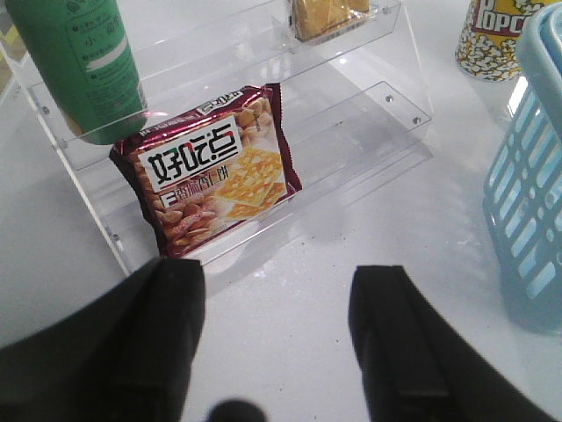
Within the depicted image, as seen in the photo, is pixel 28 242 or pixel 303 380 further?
pixel 28 242

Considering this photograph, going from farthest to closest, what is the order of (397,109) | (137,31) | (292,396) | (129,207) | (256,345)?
(137,31) > (397,109) > (129,207) > (256,345) > (292,396)

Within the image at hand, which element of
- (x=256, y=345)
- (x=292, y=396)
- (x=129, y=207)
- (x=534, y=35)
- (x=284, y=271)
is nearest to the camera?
(x=534, y=35)

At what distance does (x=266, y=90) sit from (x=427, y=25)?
0.39 meters

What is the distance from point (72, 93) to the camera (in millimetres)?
309

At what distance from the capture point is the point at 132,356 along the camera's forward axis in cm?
7.9

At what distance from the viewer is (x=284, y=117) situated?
0.52 meters

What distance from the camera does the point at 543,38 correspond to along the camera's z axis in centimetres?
30.1

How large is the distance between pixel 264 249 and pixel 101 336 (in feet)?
1.10

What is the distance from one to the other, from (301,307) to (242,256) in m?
0.07

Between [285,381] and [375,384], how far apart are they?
27.8 cm

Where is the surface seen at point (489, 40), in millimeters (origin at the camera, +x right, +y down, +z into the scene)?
(248, -180, 519)

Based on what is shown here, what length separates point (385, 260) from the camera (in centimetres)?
40.5

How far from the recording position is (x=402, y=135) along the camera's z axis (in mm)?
502

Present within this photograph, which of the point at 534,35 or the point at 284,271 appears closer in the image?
the point at 534,35

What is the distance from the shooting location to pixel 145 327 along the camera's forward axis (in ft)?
0.28

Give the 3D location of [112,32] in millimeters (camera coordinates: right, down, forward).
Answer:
(-114, -107, 293)

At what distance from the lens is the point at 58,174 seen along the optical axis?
0.47 meters

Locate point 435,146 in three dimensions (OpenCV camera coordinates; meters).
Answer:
(0.176, -0.052, 0.494)

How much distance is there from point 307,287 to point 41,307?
232mm

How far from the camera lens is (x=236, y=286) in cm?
38.8

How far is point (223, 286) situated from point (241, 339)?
51 mm

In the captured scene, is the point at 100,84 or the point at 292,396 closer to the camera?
the point at 100,84
